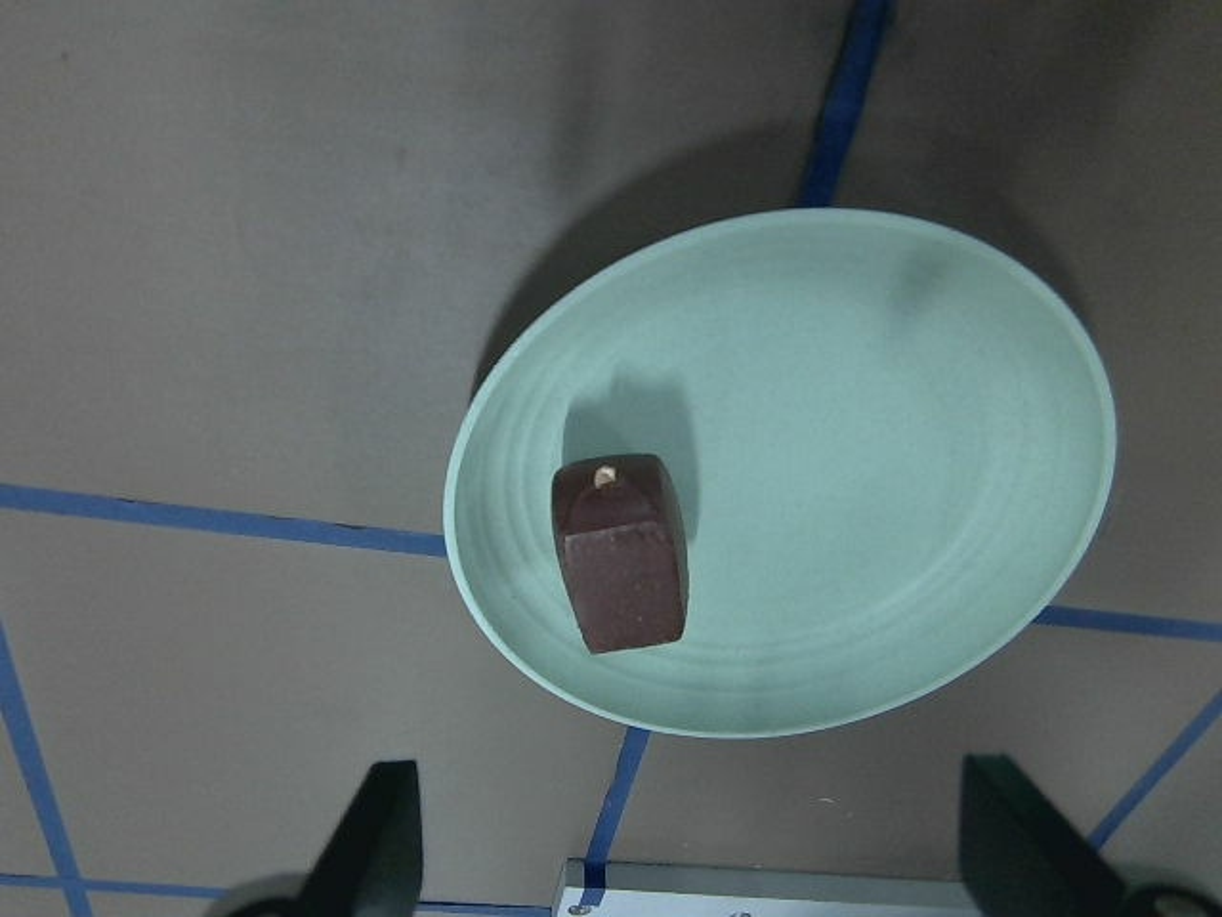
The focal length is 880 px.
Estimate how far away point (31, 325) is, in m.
0.242
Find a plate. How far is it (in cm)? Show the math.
Location: (871, 402)
Edge pixels: (450, 555), (1107, 391)
Size in pixels = √((1107 − 450)² + (555 − 391)²) = 677 px
Real size ≈ 19.1 cm
Distance = focal length × real size / size in pixels = 880 × 19.1 / 677 = 24.8 cm
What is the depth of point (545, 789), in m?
0.381
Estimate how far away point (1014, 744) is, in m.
0.377
